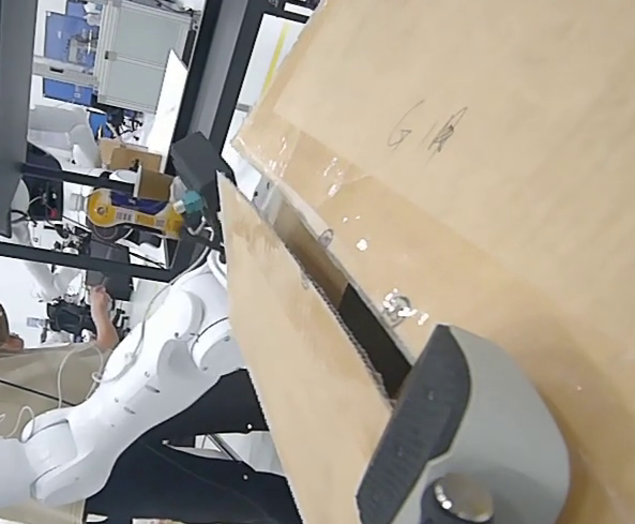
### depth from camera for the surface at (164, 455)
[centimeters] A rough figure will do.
Around 78 cm

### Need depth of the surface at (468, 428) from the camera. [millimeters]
Around 84 mm

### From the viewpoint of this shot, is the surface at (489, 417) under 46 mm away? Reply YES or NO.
NO

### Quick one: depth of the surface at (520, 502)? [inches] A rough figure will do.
Around 3 in

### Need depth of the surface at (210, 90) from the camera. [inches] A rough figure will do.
Around 33 in

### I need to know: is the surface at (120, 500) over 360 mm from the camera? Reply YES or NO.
YES

